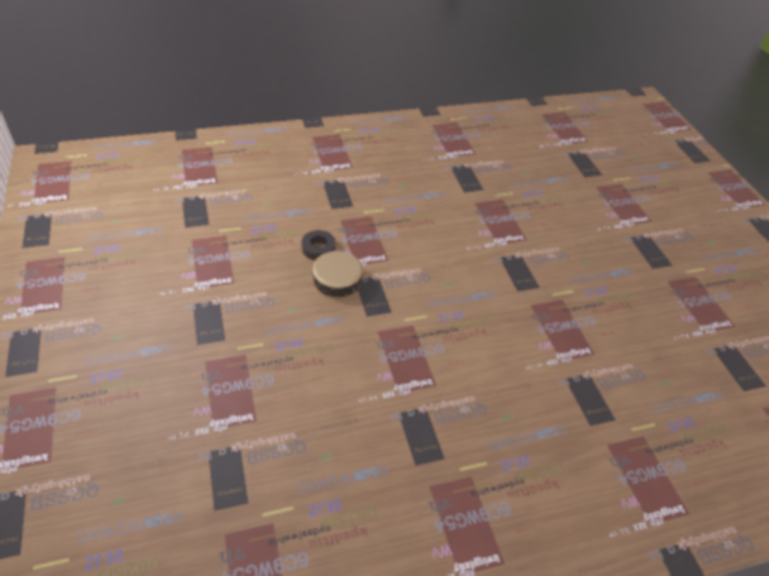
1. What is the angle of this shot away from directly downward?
About 42°
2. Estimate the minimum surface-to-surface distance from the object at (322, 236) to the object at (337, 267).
About 0.5 inches
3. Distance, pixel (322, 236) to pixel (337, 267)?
About 3.9 inches
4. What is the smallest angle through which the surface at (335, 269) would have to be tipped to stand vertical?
About 90°
